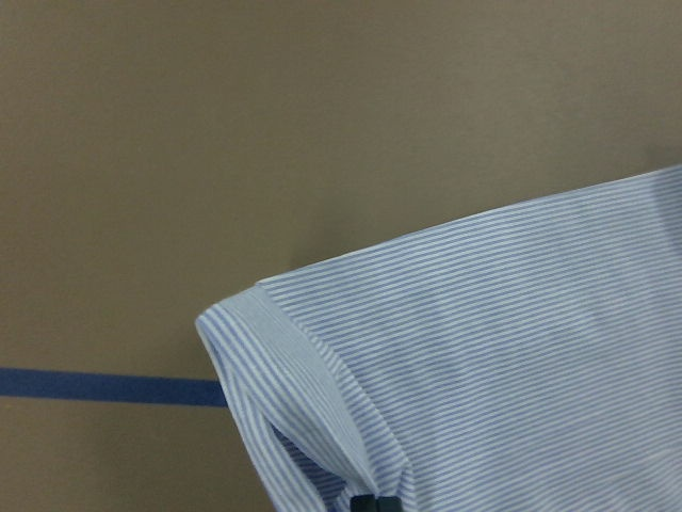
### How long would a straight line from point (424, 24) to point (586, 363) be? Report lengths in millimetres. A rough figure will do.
173

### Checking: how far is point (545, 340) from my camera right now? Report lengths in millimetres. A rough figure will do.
222

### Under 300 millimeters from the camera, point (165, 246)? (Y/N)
Y

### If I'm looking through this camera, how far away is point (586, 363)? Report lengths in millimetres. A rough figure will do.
227

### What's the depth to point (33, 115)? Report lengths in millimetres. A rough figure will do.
189

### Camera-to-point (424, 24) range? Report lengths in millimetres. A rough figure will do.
229

